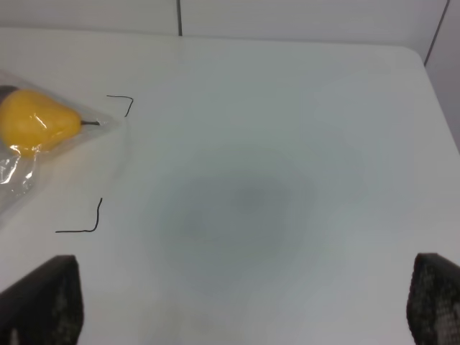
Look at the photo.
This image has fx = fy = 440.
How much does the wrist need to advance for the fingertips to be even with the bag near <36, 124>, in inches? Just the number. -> 15.3
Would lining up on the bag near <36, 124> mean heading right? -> No
